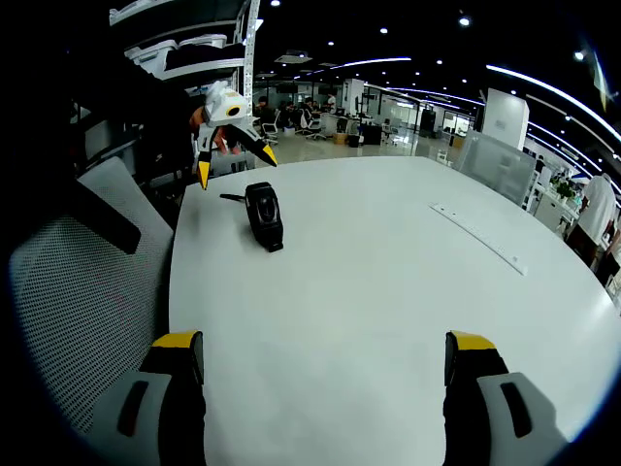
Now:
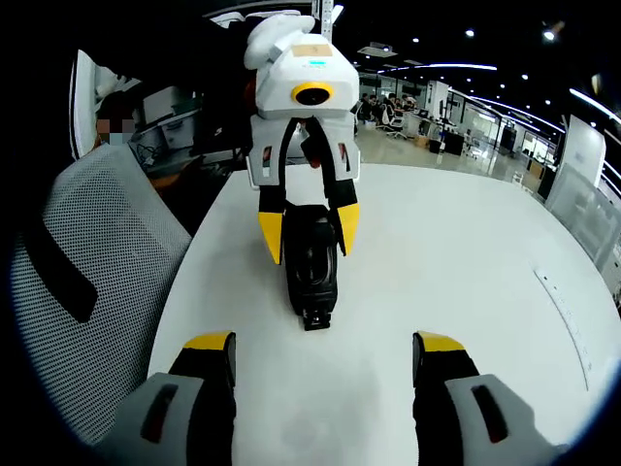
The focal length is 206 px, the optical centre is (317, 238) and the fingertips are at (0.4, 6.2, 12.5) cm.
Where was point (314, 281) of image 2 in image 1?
[269, 216]
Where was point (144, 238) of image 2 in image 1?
[141, 234]
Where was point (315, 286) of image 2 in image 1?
[269, 222]
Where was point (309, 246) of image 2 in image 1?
[262, 197]
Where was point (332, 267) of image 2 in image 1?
[277, 211]
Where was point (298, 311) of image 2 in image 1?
[262, 244]
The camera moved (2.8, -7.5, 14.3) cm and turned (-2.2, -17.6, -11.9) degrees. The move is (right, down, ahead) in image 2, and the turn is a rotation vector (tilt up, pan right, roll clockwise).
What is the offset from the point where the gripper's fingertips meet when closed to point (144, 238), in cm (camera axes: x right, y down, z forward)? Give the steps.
Same point in image 1: (141, 234)
Lens distortion: large, but it has little effect on this depth
Corrected for the turn = (141, 234) rotated by (2.2, 17.6, 11.9) degrees = (233, 203)
Parallax in x = 233 - 144 = 89 px
Pixels from centre = 233 - 317 = -84 px
Depth = (focal length × move right - pixels from centre × move ahead) / parallax = (206 × 2.8 - (-84) × 14.3) / 89 = (576.8 - (-1201.2)) / 89 = 1778 / 89 = 20.0 cm
Right of the camera ≈ -22.8 cm
Down from the camera ≈ -0.1 cm
From the fingertips = (right, down, depth) - fingertips = (-22.8, -0.1, 20.0) - (0.4, 6.2, 12.5) = (-23.2, -6.3, 7.5) cm
Would closing now pinch that exact spot? no
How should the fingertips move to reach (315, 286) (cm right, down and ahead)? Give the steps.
Same point in image 1: (269, 222)
Lens distortion: small
Corrected for the turn = (269, 222) rotated by (2.2, 17.6, 11.9) degrees = (338, 212)
Parallax in y = 212 - 286 = -74 px
Pixels from centre = 212 - 238 = -26 px
Depth = (focal length × move down - pixels from centre × move ahead) / parallax = (206 × (-7.5) - (-26) × 14.3) / (-74) = (-1545 - (-371.8)) / (-74) = -1173.2 / (-74) = 15.9 cm
Right of the camera = (x - centre x) × depth / focal length = (315 - 317) × 15.9 / 206 = -0.2 cm
Down from the camera = (y - centre y) × depth / focal length = (286 - 238) × 15.9 / 206 = 3.7 cm
From the fingertips = (right, down, depth) - fingertips = (-0.2, 3.7, 15.9) - (0.4, 6.2, 12.5) = (-0.6, -2.5, 3.4) cm
Would closing now pinch that exact spot? no
